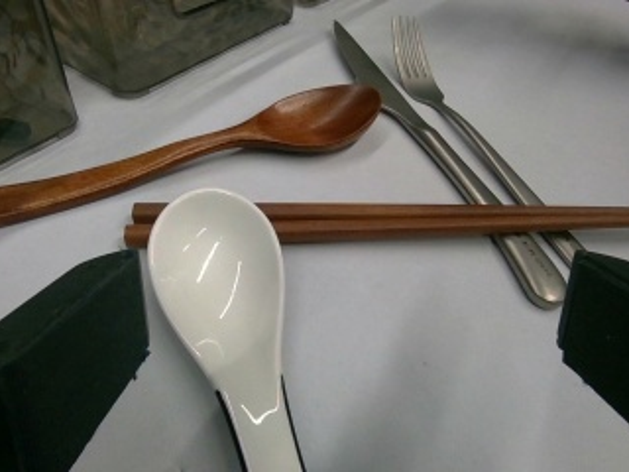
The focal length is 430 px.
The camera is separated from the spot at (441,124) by 0.24 m.
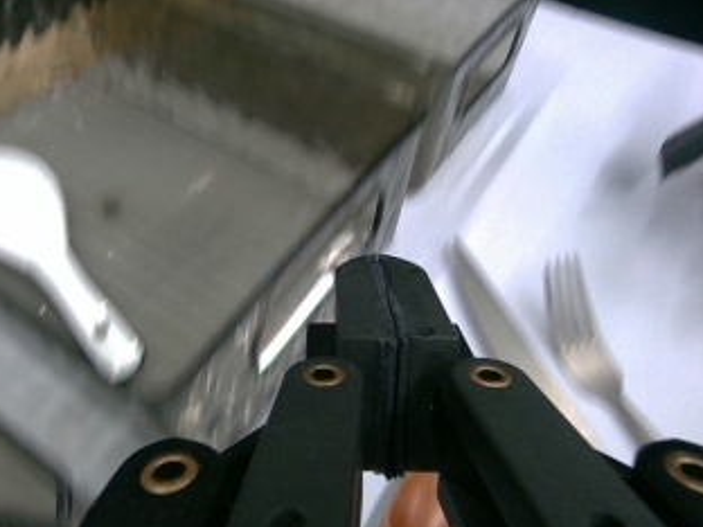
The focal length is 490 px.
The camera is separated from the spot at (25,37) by 0.29 m.
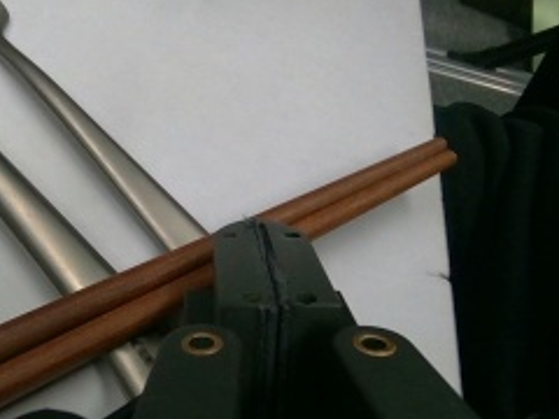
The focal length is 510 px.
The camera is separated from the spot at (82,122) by 0.13 m.
